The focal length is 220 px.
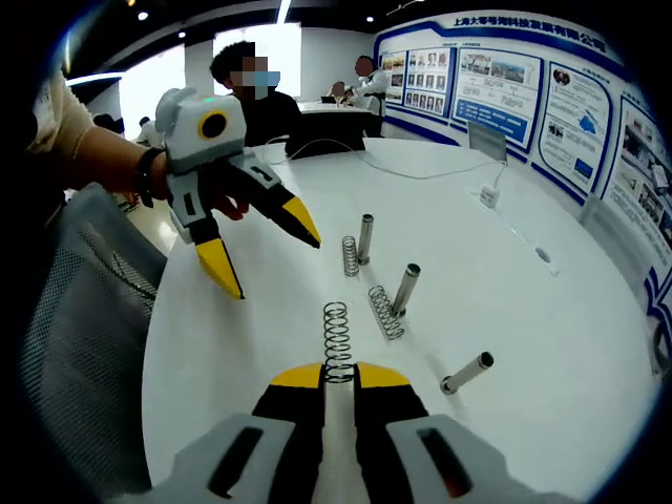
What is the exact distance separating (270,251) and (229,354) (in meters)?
0.133

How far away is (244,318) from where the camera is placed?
7.38 inches

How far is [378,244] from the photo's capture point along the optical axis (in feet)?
0.901

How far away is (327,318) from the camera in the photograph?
19.4cm

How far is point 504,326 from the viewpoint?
18.4 centimetres

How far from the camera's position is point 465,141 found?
81.42 inches

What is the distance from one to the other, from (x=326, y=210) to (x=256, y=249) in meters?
0.123

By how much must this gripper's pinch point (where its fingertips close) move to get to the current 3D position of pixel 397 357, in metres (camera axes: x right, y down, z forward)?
(0.044, 0.020, 0.042)

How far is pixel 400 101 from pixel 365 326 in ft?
13.351

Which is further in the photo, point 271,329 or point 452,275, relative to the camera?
point 452,275

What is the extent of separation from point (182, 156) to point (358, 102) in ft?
8.793

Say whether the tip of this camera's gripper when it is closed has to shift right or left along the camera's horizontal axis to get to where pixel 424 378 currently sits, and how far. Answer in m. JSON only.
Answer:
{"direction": "right", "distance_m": 0.065}

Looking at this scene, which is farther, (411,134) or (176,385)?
(411,134)

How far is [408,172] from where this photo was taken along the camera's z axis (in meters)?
0.476

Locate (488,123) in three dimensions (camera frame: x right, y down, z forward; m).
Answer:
(1.596, -1.459, 1.634)

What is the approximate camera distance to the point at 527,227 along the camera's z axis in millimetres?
347

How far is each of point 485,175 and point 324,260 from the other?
2.076 ft

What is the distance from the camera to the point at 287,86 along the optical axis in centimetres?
327.9

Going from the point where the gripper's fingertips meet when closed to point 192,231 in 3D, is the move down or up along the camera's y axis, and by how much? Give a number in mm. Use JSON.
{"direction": "up", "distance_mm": 83}

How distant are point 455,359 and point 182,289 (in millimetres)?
291

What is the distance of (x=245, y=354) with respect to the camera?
0.162 metres

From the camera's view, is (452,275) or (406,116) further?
(406,116)

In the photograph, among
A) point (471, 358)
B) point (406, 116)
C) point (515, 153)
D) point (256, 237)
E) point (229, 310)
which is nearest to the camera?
point (471, 358)

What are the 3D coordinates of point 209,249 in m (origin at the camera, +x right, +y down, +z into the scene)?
(-0.094, -0.007, 0.139)

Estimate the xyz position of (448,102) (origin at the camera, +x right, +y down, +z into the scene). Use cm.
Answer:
(139.8, -201.5, 205.4)

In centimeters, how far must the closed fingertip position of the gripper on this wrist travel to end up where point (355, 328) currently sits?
6.3

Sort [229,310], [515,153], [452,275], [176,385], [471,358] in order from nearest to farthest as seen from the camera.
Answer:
[176,385] < [471,358] < [229,310] < [452,275] < [515,153]
